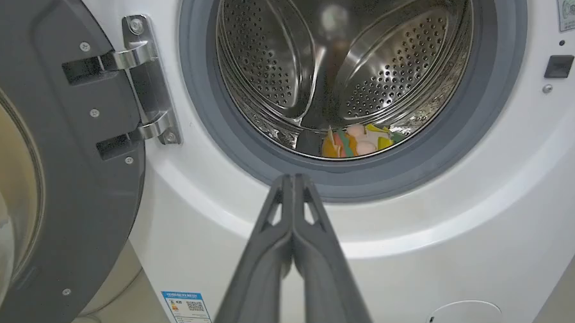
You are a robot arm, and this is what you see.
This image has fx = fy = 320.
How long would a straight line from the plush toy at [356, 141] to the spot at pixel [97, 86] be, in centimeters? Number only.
42.5

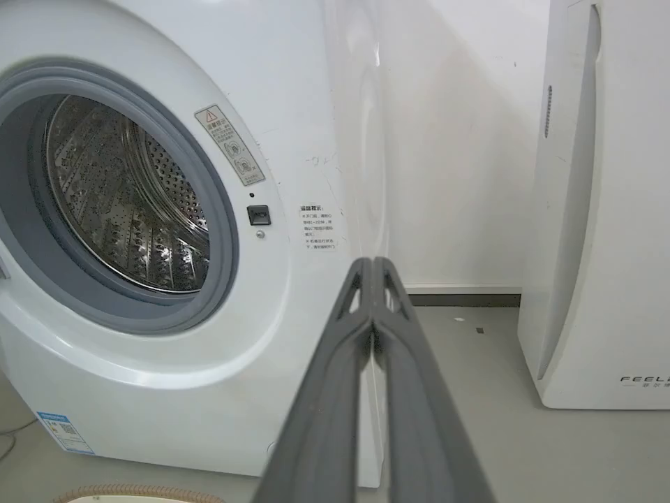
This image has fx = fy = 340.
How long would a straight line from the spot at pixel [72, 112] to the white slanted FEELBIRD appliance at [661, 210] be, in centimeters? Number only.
81.1

